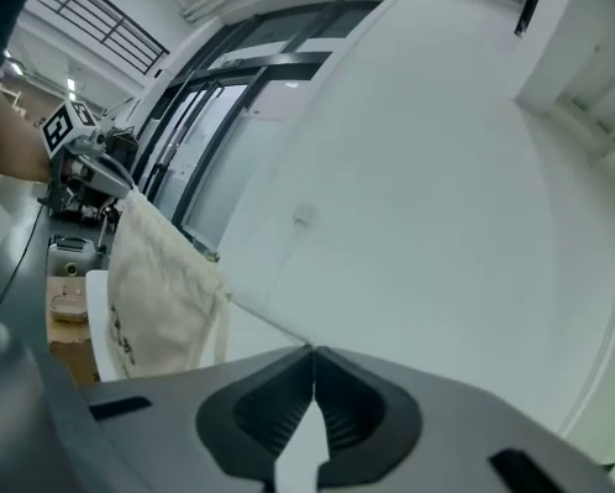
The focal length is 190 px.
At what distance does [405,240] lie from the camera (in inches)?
27.93

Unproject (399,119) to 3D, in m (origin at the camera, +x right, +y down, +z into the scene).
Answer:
(0.452, -0.645, 0.780)

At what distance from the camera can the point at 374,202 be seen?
2.529ft

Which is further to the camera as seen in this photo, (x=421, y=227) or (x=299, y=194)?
(x=299, y=194)

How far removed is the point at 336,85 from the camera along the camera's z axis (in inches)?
36.45

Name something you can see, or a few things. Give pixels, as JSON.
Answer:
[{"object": "string", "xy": [261, 318]}, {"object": "bag", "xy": [154, 297]}]

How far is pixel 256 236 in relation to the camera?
3.080 ft

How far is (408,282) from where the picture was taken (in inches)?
26.92

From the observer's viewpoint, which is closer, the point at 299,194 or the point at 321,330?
the point at 321,330

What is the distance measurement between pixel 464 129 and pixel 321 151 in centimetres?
74.5

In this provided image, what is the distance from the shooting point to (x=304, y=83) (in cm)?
149.9

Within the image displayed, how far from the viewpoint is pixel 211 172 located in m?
1.679

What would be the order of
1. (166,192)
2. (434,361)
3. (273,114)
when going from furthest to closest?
(166,192), (273,114), (434,361)

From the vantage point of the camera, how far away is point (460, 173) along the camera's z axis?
664mm

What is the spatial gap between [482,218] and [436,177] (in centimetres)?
26.9

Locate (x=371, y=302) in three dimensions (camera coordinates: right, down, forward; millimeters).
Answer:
(258, 226, 717)

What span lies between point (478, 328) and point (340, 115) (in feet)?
3.980

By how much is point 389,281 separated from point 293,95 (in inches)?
71.53
